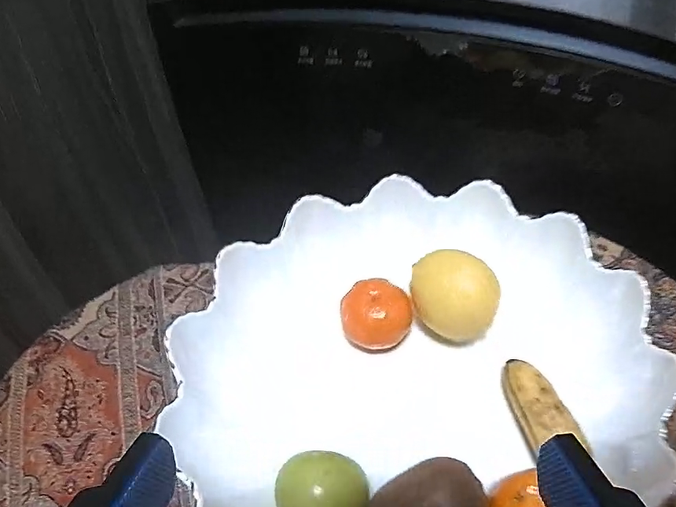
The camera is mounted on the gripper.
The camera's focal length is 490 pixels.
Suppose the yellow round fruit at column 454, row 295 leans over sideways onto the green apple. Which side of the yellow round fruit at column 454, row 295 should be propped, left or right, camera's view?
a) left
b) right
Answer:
a) left
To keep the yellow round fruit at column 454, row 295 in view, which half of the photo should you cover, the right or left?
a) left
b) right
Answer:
a) left
